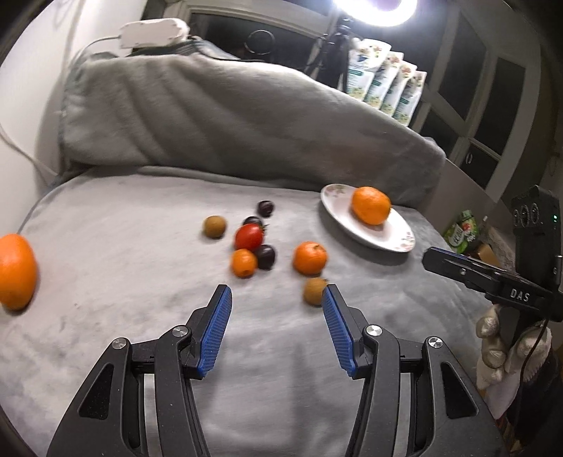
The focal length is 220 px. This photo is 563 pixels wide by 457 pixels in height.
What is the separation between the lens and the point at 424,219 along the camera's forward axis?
48.6 cm

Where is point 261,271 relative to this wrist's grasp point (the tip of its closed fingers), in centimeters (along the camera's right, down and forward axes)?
(-1.6, 0.5, 9.3)

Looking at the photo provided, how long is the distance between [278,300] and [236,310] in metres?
0.043

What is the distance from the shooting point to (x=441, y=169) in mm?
451

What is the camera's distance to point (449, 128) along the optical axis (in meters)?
1.251

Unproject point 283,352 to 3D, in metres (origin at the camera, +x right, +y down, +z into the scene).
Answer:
(0.005, 0.097, 0.159)

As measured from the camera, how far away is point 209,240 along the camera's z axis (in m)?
0.234

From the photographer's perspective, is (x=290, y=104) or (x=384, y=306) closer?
(x=384, y=306)

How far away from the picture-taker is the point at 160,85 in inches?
8.53

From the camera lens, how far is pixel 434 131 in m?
1.246

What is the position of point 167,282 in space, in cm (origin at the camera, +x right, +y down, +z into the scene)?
(-10.1, 4.5, 17.8)

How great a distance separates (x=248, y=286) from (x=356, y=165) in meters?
0.317

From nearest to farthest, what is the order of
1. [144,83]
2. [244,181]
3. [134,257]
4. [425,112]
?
[134,257], [144,83], [244,181], [425,112]

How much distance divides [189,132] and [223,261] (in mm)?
199

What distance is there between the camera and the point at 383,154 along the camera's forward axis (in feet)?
1.268

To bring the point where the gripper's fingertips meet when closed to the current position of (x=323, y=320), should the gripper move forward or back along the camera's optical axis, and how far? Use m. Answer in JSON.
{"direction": "forward", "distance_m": 0.064}

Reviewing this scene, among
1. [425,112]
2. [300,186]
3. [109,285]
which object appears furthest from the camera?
[425,112]

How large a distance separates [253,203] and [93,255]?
0.743 feet

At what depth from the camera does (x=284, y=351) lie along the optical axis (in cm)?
16.0

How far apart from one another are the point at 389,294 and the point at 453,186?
1.920 ft

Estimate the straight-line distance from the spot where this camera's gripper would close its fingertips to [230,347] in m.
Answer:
0.069

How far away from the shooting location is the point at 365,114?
0.321m

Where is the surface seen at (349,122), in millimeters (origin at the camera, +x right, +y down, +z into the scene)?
(124, -191, 322)

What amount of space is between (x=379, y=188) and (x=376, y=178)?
0.029m

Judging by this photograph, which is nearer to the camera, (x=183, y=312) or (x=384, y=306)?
(x=183, y=312)

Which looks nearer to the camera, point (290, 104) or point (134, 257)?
point (134, 257)

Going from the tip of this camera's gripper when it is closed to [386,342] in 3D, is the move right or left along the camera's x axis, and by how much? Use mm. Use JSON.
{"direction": "right", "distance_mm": 40}
